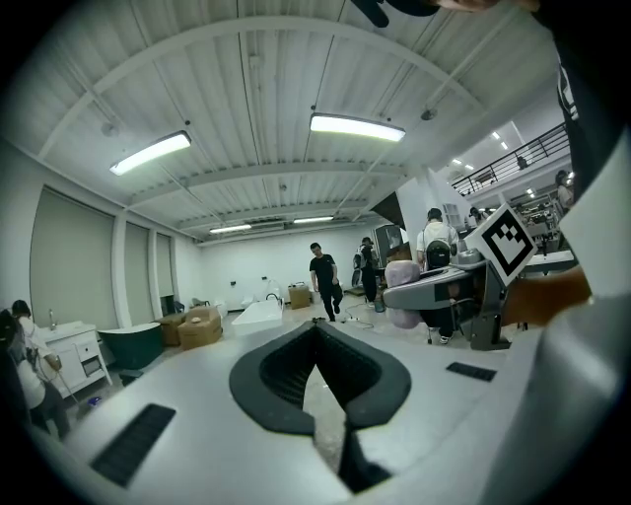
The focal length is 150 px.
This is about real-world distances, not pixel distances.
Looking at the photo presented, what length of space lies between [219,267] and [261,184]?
144.68 inches

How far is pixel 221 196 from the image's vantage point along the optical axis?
283.3 cm

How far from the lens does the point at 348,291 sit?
5.376m

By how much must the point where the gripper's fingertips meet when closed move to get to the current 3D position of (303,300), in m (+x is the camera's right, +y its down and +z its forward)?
(-0.326, 1.550, 4.509)

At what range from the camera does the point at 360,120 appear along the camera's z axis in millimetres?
1255

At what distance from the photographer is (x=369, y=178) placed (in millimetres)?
3046

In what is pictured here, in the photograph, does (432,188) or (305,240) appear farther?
(305,240)

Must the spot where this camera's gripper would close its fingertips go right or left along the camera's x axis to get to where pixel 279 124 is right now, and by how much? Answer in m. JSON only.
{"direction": "left", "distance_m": 0.417}

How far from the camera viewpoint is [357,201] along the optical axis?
421.9 cm

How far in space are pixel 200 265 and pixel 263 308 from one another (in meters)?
3.704

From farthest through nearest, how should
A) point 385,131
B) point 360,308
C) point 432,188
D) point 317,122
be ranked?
point 360,308 → point 432,188 → point 385,131 → point 317,122

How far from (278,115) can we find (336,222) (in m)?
4.163

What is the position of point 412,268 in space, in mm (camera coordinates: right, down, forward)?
(124, 23, 165)

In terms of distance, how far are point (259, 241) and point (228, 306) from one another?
263.9 cm

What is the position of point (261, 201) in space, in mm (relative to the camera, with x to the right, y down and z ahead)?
(-1268, -1201, 3488)

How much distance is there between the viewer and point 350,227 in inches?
225.61

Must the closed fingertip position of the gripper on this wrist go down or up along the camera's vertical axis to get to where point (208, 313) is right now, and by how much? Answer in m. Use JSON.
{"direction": "down", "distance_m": 1.243}

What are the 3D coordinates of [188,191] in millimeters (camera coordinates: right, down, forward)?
(-2086, -982, 1985)

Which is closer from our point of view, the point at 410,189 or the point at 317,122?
the point at 317,122

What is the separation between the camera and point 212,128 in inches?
49.66

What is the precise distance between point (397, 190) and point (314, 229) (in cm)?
288.7

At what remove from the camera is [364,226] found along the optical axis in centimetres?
587.6

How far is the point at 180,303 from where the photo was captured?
3.008 meters

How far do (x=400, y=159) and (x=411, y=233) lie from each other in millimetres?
1631

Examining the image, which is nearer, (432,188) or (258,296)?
(432,188)

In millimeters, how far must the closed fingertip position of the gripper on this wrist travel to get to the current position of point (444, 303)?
130

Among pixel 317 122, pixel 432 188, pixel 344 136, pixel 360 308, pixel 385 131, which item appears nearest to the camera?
pixel 317 122
